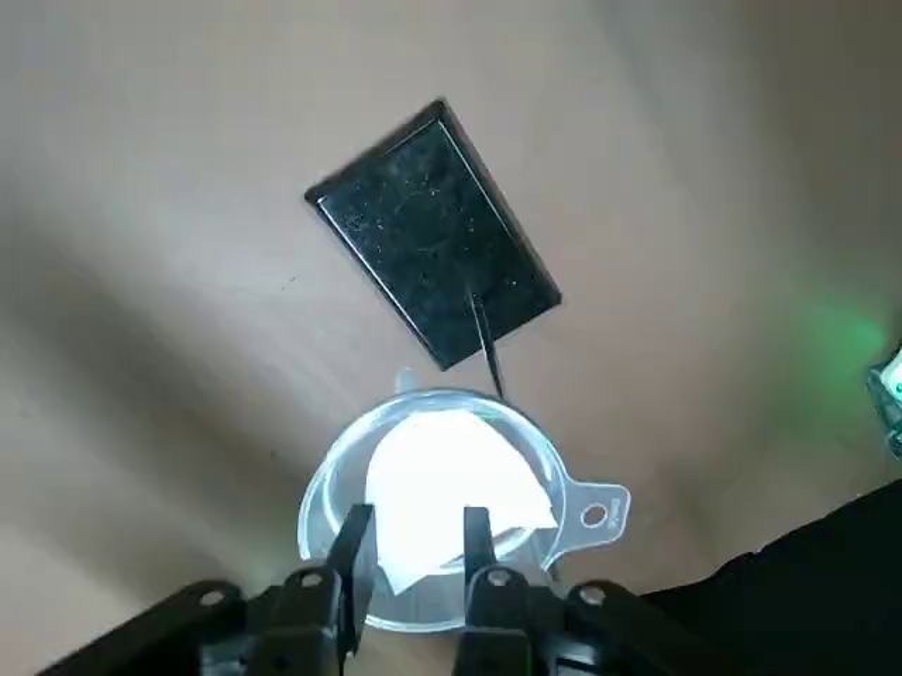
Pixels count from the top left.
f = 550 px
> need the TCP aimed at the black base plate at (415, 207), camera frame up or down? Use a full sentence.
In the gripper's camera frame, the direction toward the black base plate at (415, 207) is up.
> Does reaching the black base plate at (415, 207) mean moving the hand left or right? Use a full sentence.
For alignment with the black base plate at (415, 207), the direction of travel is left.
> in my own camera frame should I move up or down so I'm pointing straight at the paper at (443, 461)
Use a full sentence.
To line up on the paper at (443, 461), the camera view shows the gripper should go up.
